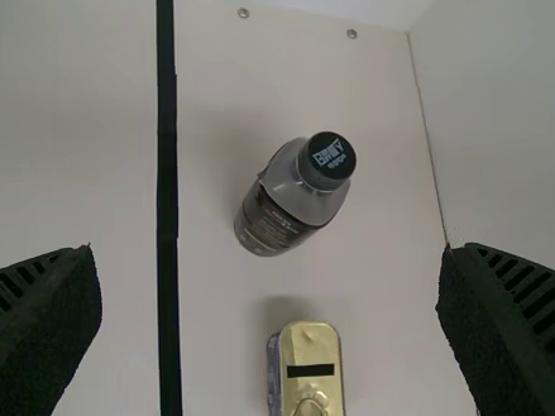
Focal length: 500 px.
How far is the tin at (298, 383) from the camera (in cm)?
43.2
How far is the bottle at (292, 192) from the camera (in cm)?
38.2
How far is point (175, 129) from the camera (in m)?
0.494
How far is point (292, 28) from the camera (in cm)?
59.1
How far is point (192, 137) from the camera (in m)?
0.499
